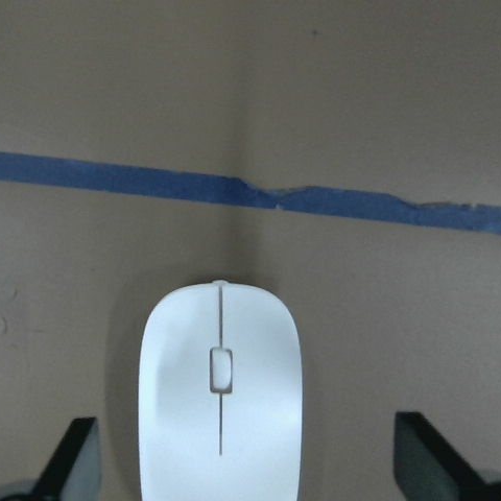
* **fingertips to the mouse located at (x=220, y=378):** 0.017 m
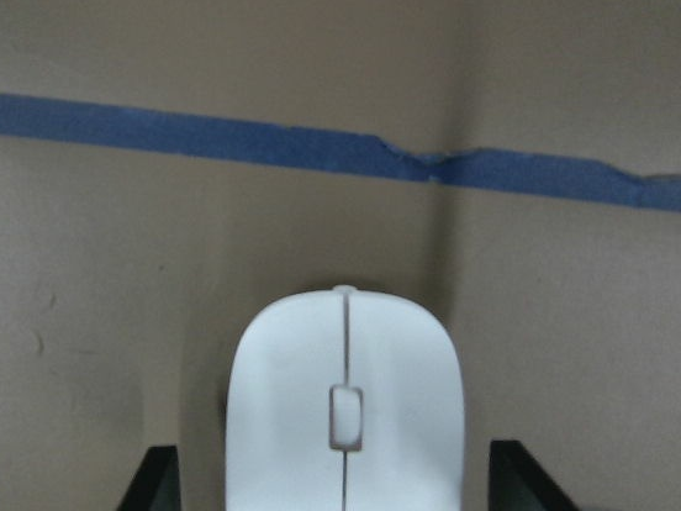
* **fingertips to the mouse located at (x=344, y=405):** 0.034 m
